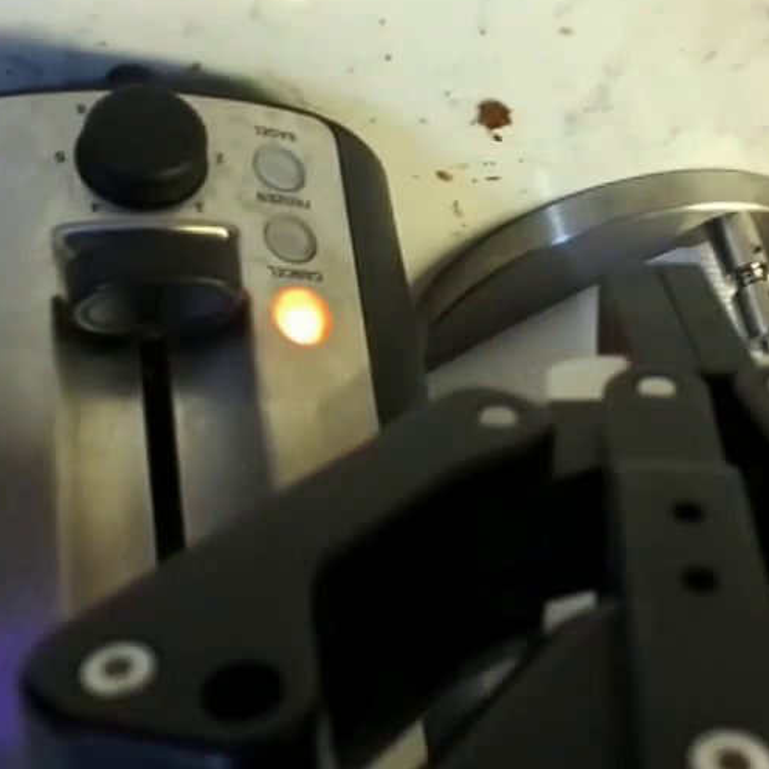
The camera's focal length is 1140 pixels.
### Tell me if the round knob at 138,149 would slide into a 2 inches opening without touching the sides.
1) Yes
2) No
1

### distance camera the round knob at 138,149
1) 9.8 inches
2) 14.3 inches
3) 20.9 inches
1

